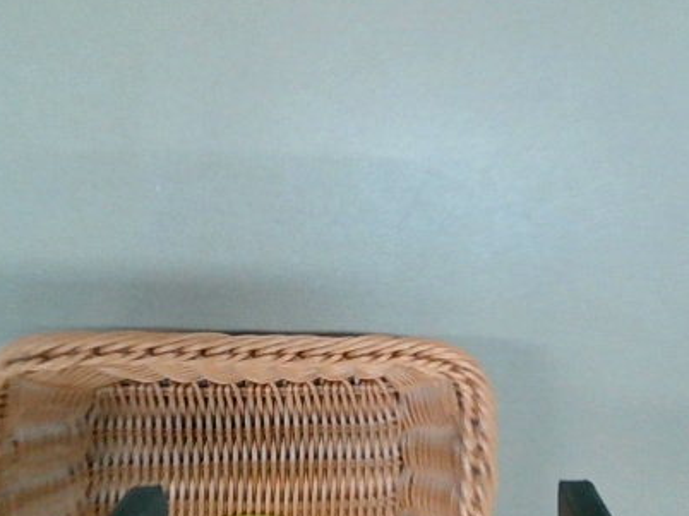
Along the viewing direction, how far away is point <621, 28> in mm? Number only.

373

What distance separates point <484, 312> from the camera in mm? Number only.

376

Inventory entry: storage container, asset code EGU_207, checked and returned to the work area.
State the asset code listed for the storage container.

EGU_207

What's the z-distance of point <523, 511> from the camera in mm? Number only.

381

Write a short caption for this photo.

Woven basket on a pale blue-grey surface

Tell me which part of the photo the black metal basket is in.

The lower left, but it's tan and woven, not black metal.

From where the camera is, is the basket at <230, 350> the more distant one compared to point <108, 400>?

No.

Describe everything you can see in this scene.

A tan woven basket with a braided rim sits at the lower left, partly cut off by the edge of the photo, on a plain pale blue-grey surface. Two dark gripper fingertips poke in at the bottom edge, one over the basket and one to its right. A small bit of something yellow-green is just visible at the bottom edge, inside the basket.

